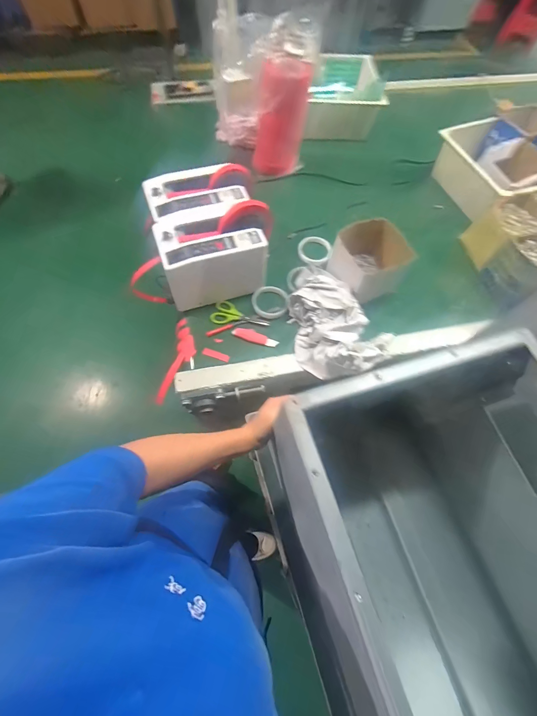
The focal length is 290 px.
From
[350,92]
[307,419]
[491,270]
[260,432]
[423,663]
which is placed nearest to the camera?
[307,419]

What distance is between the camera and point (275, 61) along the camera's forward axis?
669 mm

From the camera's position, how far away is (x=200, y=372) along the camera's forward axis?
2.013 ft

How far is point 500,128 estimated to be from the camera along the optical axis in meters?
0.852

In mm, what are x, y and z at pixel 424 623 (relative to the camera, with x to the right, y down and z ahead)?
(254, 431, 478)

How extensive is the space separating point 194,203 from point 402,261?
0.471 m

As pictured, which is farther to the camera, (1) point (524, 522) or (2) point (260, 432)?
(1) point (524, 522)

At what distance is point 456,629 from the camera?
475 millimetres

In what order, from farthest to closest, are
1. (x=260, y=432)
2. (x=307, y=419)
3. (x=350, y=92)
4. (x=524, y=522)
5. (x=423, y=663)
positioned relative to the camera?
(x=350, y=92) → (x=524, y=522) → (x=423, y=663) → (x=260, y=432) → (x=307, y=419)

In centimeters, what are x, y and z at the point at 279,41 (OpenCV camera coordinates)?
(2.4, -68.0, 63.0)

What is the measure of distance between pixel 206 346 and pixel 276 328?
0.534 ft

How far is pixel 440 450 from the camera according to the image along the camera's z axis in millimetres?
543

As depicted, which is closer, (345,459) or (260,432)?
(260,432)

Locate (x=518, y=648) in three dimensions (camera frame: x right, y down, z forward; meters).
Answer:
(0.387, 0.450, 0.455)

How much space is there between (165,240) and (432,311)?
2.135 ft

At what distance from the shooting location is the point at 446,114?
105.8 cm

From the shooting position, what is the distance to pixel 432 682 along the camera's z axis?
0.451m

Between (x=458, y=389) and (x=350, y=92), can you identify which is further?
(x=350, y=92)

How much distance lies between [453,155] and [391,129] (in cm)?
31.4

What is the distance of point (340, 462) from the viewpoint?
55.4cm

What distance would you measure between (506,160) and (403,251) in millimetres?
480

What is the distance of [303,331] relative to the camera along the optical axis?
662 millimetres

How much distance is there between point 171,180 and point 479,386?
717 mm
